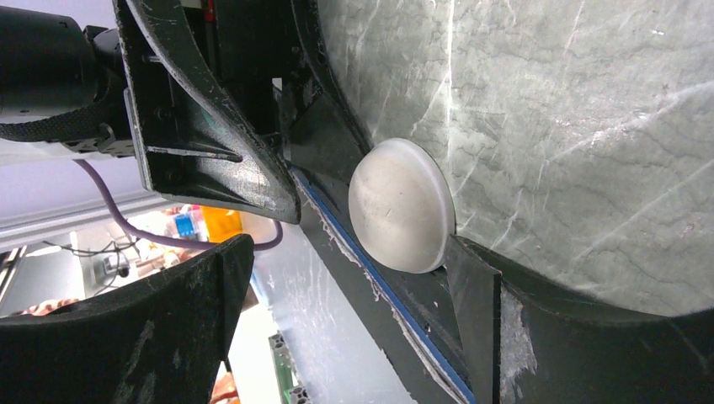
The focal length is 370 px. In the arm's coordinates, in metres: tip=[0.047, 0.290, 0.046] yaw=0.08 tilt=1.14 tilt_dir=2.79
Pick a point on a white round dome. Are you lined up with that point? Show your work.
White round dome: pixel (402, 219)
Going straight down, the gripper lands at: (400, 231)
Gap right in the image ≈ -0.001 m
Gap up in the image ≈ 0.006 m
Image right, in the arm's axes = (cos(yaw), sin(yaw)) = (cos(0.08), sin(0.08)) = (0.997, 0.080)
Image up, in the arm's axes = (-sin(yaw), cos(yaw)) = (-0.080, 0.997)
Move = gap right · image right + gap up · image up = -0.001 · (0.997, 0.080) + 0.006 · (-0.080, 0.997) = (-0.001, 0.006) m
Goal = tip + move = (0.047, 0.290) + (-0.001, 0.006) = (0.046, 0.296) m
Length of the move = √((-0.001)² + 0.006²) = 0.006 m
Lined up (within 0.02 m)? 0.006 < 0.02, so yes
